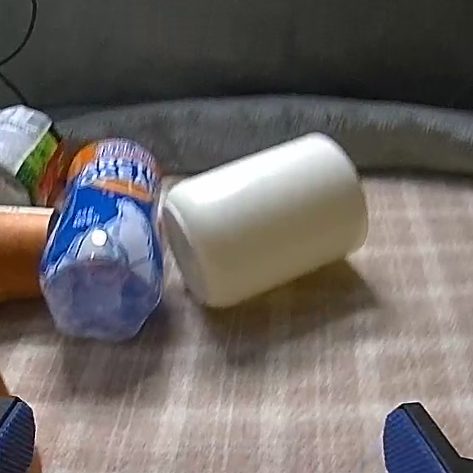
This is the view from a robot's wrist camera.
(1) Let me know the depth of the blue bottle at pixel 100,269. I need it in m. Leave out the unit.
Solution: 0.242
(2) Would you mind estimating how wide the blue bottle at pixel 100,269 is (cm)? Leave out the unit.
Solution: 6.0
